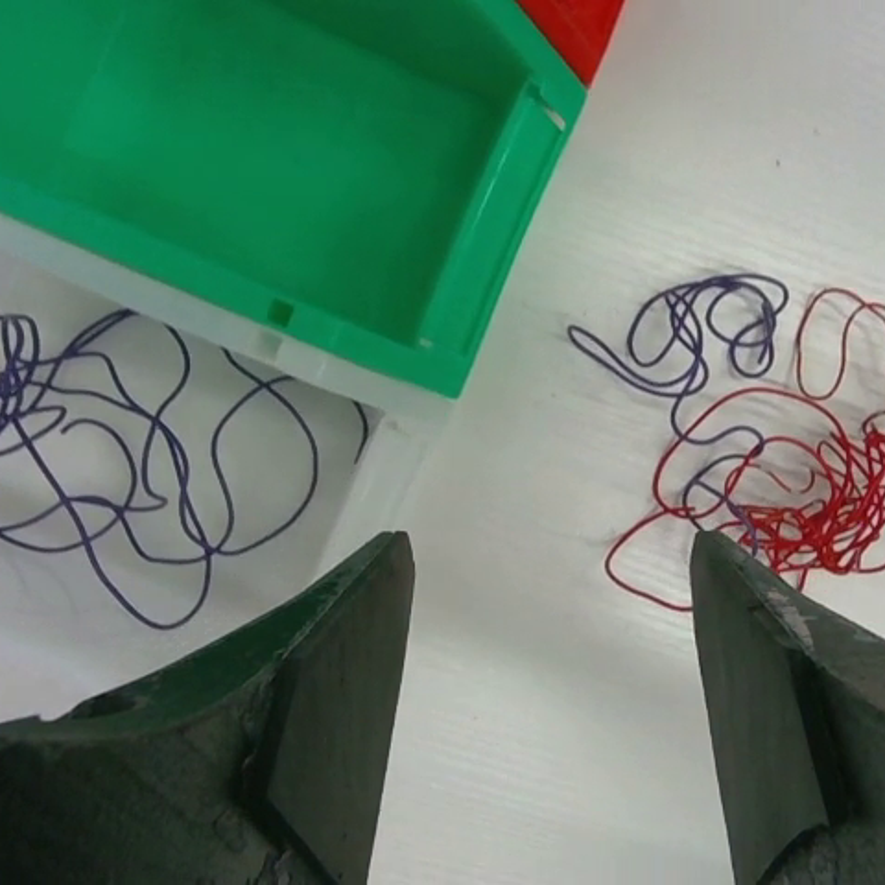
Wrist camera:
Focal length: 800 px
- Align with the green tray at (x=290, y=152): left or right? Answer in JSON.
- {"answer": "left"}
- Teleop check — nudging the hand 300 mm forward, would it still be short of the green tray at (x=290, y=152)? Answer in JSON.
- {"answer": false}
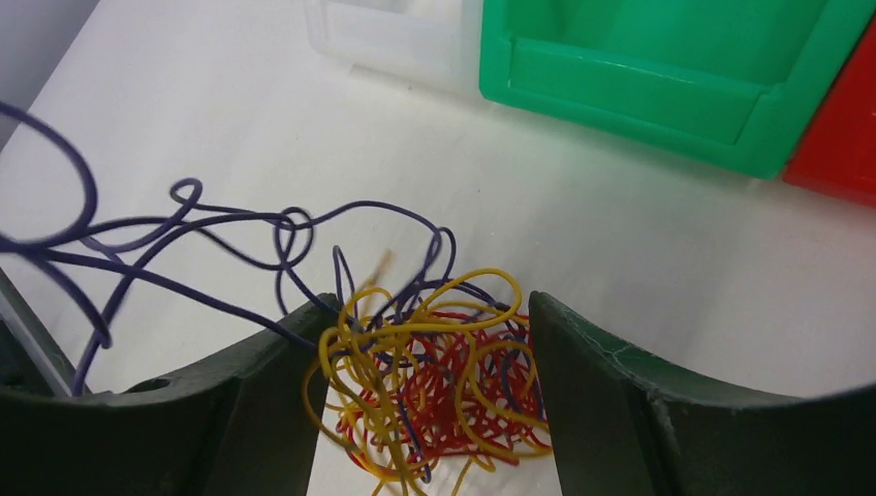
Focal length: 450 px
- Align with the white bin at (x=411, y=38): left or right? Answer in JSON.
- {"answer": "left"}
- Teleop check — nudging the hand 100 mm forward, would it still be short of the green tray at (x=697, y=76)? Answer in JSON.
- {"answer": false}
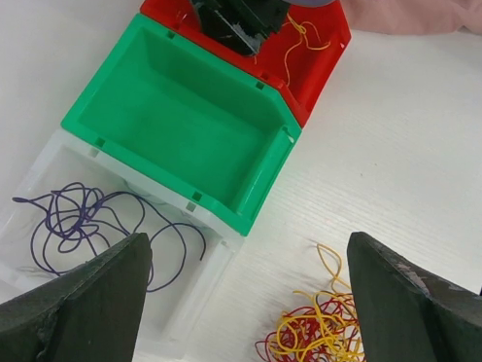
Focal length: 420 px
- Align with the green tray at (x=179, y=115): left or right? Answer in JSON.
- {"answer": "left"}
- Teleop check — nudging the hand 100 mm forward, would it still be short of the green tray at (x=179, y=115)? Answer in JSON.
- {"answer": true}
